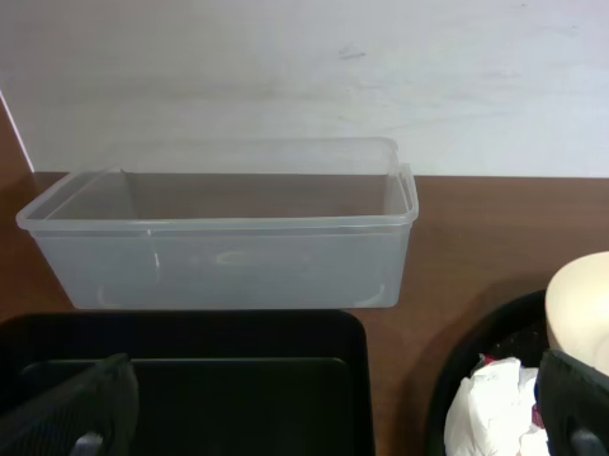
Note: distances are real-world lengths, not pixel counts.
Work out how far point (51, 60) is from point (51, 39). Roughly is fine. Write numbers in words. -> three centimetres
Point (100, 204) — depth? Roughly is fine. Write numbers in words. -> forty-three centimetres
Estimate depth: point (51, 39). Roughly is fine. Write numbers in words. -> fifty-eight centimetres
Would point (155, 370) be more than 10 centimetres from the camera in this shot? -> yes
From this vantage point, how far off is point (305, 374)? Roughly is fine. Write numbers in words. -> thirty centimetres
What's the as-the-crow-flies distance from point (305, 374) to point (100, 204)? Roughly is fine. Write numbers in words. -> twenty-eight centimetres
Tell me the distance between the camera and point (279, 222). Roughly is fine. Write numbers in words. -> thirty-one centimetres
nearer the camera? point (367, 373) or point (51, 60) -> point (367, 373)
